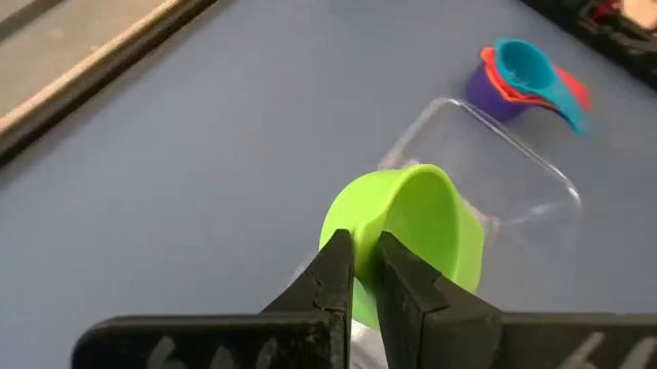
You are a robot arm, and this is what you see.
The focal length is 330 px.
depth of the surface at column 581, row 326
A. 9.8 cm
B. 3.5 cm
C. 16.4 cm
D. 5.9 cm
B. 3.5 cm

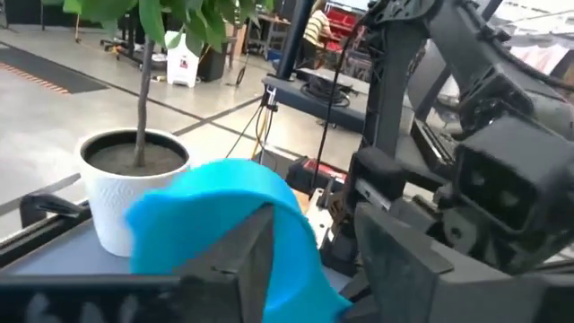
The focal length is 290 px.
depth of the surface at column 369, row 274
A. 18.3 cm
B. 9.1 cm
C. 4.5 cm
B. 9.1 cm

